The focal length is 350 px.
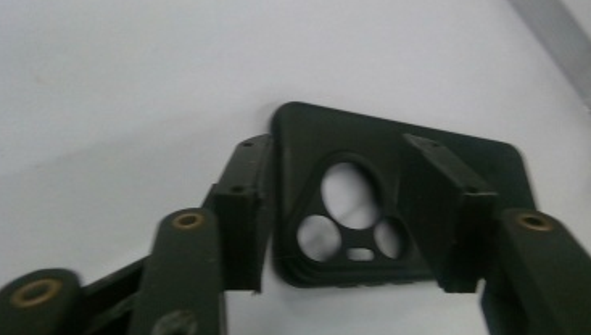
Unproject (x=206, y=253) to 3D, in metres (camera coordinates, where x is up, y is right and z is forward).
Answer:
(-0.015, -0.016, 0.063)

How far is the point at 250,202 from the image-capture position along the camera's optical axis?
74 millimetres

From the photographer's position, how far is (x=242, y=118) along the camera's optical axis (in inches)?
6.00

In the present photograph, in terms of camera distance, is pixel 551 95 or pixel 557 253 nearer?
pixel 557 253

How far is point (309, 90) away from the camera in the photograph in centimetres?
17.3

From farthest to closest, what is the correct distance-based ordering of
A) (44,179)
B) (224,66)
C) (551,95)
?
(551,95) → (224,66) → (44,179)

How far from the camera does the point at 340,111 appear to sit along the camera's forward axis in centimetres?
16.4

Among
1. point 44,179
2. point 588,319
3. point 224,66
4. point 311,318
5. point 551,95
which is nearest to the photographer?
point 588,319

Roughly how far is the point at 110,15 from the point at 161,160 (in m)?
0.066

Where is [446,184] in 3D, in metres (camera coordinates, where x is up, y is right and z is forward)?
(-0.004, 0.035, 0.081)

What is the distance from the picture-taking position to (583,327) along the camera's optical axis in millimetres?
48

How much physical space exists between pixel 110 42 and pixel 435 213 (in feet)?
0.444

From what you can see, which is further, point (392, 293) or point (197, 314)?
point (392, 293)

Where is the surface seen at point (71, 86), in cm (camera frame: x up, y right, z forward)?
(3.0, -8.2, 12.8)

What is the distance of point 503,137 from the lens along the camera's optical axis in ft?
0.747

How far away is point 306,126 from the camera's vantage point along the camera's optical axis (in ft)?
0.504

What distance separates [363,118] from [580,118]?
0.231 m

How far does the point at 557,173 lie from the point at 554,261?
229 mm

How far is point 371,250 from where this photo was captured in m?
0.146

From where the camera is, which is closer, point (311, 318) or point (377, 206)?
point (311, 318)

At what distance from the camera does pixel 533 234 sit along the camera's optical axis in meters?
0.067

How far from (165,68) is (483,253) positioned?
132 millimetres

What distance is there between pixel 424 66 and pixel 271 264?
0.158m
